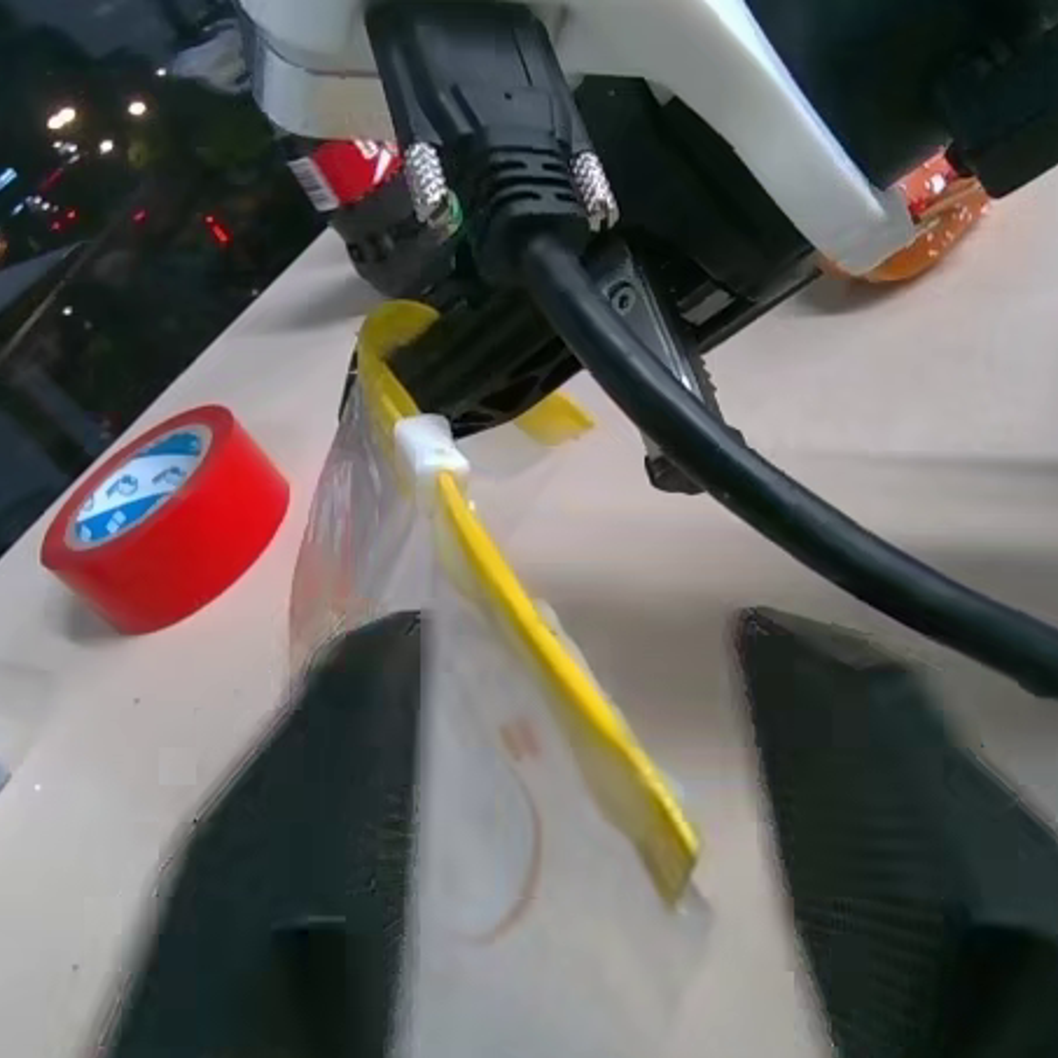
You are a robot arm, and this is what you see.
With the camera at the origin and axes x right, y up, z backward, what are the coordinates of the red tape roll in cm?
-12.8, 2.7, -38.3
